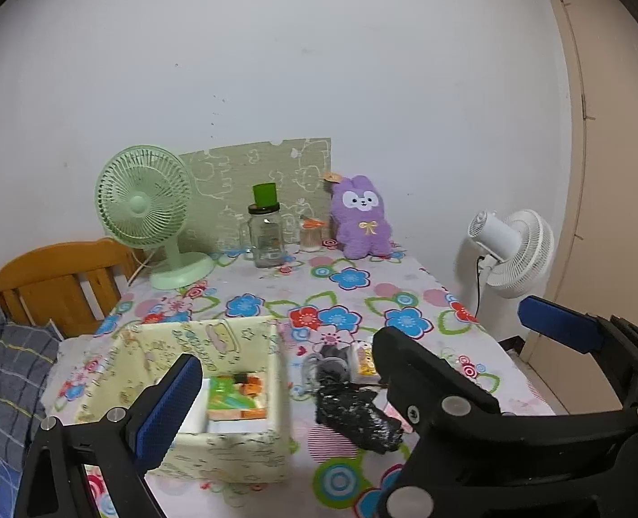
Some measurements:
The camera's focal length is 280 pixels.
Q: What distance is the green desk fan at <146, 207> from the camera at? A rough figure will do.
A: It's 17 inches away.
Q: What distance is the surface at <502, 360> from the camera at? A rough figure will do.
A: It's 13 inches away.
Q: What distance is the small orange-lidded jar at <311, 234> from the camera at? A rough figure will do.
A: It's 27 inches away.
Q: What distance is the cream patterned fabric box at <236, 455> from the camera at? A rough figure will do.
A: It's 6 inches away.
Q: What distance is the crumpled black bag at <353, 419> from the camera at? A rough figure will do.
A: It's 10 inches away.
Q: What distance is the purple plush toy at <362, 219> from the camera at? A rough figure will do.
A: It's 25 inches away.
